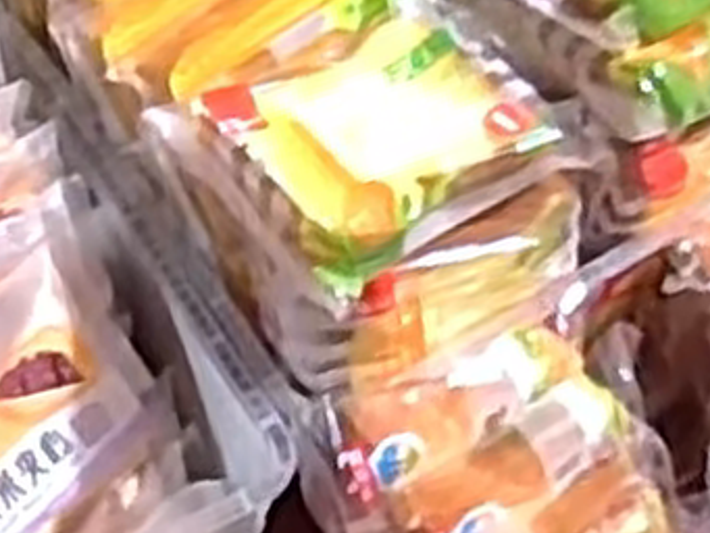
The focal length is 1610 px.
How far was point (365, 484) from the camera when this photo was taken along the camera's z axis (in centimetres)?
61.1

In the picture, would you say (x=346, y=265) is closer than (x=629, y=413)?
Yes

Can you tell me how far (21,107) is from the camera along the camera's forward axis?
694 mm

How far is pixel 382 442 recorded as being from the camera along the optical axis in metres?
0.613

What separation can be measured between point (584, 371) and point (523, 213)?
0.073 metres

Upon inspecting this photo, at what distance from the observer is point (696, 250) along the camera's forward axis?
0.661 m

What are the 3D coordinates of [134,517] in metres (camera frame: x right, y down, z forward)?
(-0.091, 0.104, 0.660)

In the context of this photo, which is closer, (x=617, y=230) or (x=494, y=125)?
(x=494, y=125)

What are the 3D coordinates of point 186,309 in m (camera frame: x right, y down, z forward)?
(-0.069, 0.018, 0.657)

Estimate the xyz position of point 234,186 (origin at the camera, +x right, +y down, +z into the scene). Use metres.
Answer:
(-0.044, -0.029, 0.582)

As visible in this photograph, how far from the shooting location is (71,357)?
2.074 ft

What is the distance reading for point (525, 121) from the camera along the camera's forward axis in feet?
1.968

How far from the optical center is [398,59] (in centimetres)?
61.3

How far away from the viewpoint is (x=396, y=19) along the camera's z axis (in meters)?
0.624

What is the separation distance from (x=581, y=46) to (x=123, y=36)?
0.184m

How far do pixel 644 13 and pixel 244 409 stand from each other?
0.213 meters

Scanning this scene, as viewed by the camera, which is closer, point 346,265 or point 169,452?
point 346,265

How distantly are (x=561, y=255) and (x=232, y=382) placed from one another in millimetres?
141

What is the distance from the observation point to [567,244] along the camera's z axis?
0.652m

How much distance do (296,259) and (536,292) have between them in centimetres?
13.3

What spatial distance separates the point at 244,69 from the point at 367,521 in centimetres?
18.4
